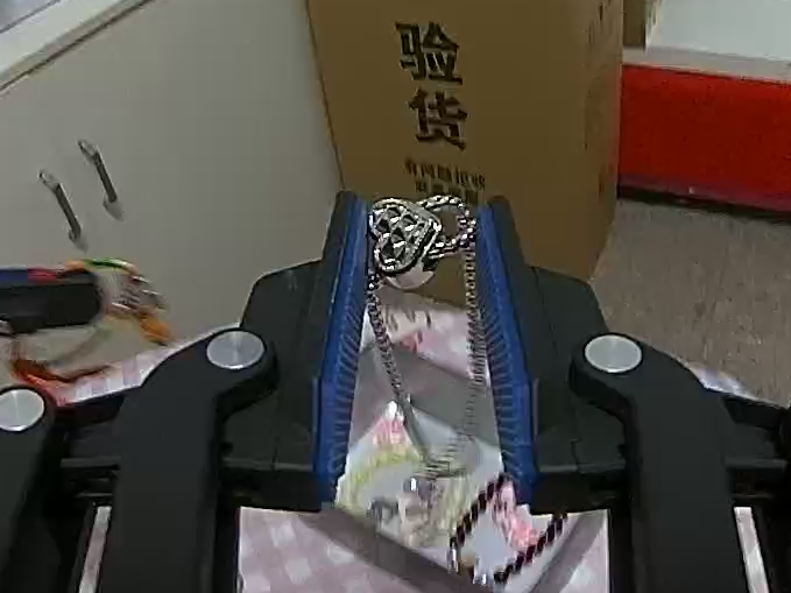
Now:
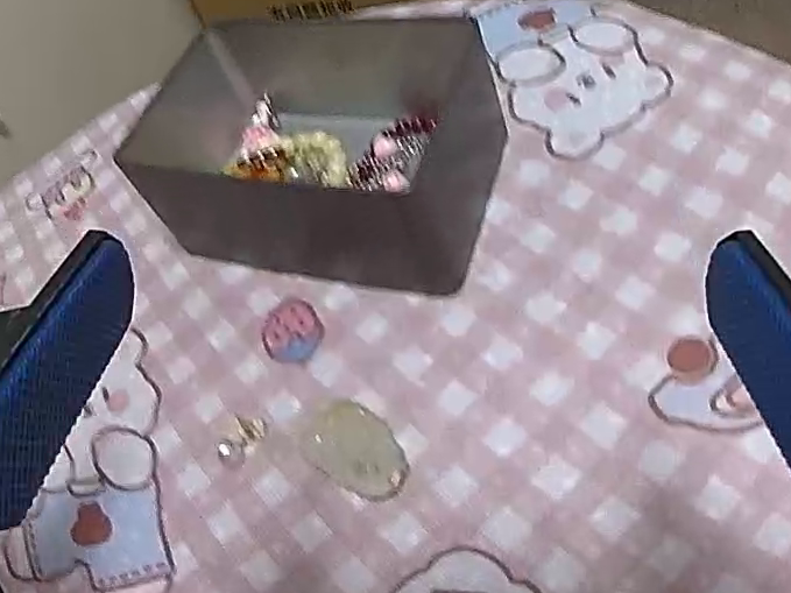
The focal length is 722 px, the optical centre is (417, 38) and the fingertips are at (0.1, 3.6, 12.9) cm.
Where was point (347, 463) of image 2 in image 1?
out of view
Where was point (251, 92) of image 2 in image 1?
[390, 376]
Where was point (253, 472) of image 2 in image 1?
out of view
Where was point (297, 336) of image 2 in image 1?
out of view
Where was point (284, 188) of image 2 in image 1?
[399, 545]
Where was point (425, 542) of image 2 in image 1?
out of view
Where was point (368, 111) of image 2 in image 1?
[495, 441]
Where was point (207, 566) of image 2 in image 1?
out of view
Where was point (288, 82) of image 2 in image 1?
[428, 384]
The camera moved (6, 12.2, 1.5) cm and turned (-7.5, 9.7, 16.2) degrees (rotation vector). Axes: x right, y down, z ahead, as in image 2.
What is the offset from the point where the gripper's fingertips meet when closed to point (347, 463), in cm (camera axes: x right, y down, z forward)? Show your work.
Match in image 1: out of view, so can't triangulate
Estimated depth ≈ 21.9 cm
Right of the camera ≈ -2.4 cm
Down from the camera ≈ 14.8 cm
Offset = (right, down, depth) - fingertips = (-2.4, 14.8, 21.9) - (0.1, 3.6, 12.9) = (-2.5, 11.2, 9.0) cm
Between the fingers? no
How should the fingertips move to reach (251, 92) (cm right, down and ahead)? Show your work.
Match in image 1: (390, 376)
Lens distortion: too large to triangulate
Estimated depth ≈ 36.8 cm
Right of the camera = (x - centre x) · depth / focal length = (251 - 417) · 36.8 / 722 = -8.5 cm
Down from the camera = (y - centre y) · depth / focal length = (92 - 38) · 36.8 / 722 = 2.8 cm
Offset = (right, down, depth) - fingertips = (-8.5, 2.8, 36.8) - (0.1, 3.6, 12.9) = (-8.6, -0.8, 23.9) cm
Between the fingers? no
